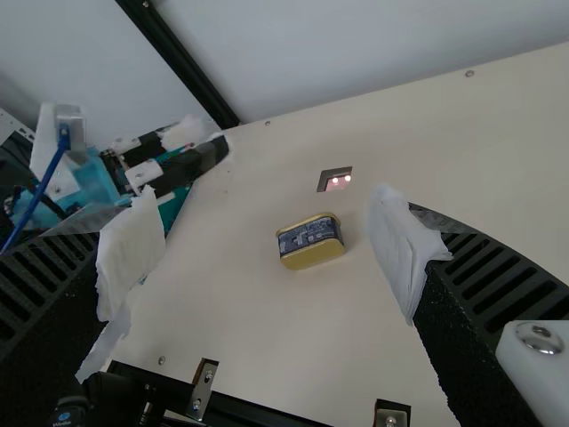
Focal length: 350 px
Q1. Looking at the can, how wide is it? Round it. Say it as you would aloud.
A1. Nine centimetres

